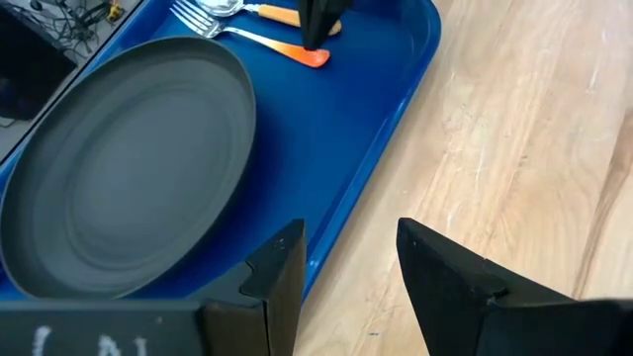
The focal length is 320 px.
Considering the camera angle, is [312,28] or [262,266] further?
[312,28]

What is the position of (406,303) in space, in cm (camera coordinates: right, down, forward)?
(5.4, 7.5, 19.7)

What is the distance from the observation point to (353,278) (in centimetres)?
21.2

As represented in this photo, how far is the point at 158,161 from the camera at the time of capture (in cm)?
30.5

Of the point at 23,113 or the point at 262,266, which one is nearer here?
the point at 262,266

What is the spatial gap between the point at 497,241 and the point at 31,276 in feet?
1.15

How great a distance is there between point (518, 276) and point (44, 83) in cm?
288.1

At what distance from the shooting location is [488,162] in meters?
0.22

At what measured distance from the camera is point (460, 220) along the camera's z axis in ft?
0.69

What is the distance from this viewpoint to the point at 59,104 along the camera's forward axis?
33.2 cm

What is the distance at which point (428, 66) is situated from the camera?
26.9 centimetres

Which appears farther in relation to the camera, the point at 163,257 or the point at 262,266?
the point at 163,257

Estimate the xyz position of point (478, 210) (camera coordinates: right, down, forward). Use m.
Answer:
(0.104, 0.019, 0.209)

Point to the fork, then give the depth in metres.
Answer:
(252, 38), 0.334 metres

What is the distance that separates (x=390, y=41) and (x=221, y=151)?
18.3cm

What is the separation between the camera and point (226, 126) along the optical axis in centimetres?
28.9

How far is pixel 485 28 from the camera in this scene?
271mm

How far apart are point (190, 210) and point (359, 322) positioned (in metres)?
0.16
